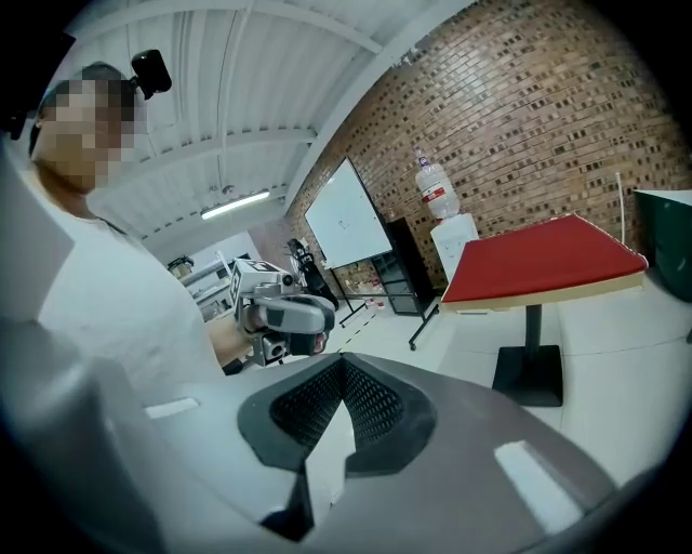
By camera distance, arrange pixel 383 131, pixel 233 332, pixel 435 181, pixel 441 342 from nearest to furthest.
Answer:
pixel 233 332, pixel 435 181, pixel 441 342, pixel 383 131

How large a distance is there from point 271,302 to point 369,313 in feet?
7.57

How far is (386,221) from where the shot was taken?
194.5cm

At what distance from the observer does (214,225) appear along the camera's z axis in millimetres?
2838

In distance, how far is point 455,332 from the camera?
1204 mm

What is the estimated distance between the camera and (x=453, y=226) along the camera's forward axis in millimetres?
1089

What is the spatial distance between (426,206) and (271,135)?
214.0 centimetres

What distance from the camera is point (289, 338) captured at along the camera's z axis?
0.740ft

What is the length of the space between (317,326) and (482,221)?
1.69m

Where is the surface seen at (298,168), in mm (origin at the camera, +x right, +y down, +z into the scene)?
(-856, -1996, 2667)

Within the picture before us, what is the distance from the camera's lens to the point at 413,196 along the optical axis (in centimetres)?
154.1

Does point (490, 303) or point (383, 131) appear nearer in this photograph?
point (490, 303)

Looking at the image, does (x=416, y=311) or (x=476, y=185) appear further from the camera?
(x=416, y=311)

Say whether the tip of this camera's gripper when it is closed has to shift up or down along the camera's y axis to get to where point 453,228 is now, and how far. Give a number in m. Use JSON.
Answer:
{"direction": "up", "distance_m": 0.410}

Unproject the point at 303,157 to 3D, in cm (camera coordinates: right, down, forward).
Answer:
(-73.9, -209.3, 248.5)

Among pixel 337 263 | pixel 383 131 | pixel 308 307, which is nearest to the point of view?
pixel 308 307

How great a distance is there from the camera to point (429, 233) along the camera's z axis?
1609 millimetres

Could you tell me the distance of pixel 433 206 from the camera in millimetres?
1169

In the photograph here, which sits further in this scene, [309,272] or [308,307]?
[309,272]

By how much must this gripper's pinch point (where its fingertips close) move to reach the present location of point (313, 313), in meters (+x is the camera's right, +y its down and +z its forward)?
(-0.027, -0.013, 0.062)

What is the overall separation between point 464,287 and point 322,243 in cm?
192.3

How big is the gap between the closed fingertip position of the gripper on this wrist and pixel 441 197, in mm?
1392

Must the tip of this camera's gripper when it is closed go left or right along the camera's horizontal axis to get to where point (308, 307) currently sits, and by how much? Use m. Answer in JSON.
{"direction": "left", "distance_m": 0.033}

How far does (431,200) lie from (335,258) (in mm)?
1311

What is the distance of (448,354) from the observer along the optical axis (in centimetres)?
105.6

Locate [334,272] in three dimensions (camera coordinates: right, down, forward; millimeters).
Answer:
(-174, -59, 2718)

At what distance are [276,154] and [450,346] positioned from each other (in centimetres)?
342.1
